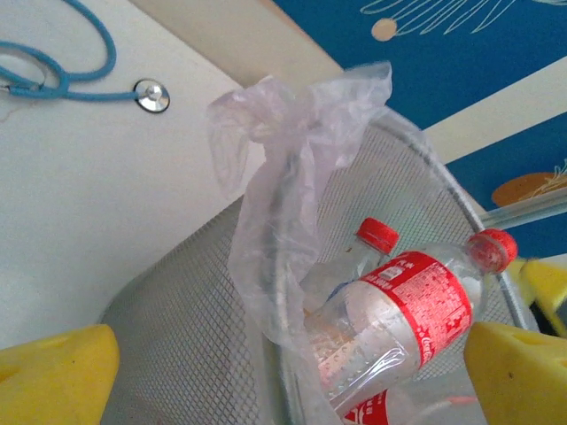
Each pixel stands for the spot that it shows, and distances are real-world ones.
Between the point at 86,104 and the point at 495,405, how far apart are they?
1.429ft

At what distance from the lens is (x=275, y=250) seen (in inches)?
4.40

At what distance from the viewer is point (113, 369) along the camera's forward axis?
9.5 centimetres

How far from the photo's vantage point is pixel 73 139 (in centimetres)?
35.9

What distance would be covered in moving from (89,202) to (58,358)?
1.035ft

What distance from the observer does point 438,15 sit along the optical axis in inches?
19.41

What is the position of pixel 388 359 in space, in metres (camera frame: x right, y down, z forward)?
(0.055, 0.078, 0.182)

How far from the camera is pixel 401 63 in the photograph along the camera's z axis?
56.2cm

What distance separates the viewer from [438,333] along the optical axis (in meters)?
0.190

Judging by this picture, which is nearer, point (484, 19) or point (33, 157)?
point (33, 157)

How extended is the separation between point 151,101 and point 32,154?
15.7 centimetres

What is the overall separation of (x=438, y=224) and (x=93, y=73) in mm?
399

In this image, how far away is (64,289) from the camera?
0.308m

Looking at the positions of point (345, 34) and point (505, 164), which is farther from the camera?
point (505, 164)

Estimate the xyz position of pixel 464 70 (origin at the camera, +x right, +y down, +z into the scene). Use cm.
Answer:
(29.6, -23.2, 56.5)

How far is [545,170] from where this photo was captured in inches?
29.68

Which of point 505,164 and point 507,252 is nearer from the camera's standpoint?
point 507,252

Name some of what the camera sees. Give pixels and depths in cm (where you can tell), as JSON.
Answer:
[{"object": "blue stethoscope", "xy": [153, 96], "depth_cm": 43.9}, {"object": "white worktop", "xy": [89, 203], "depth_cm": 34.8}, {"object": "grey mesh-patterned bin", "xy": [176, 344]}]
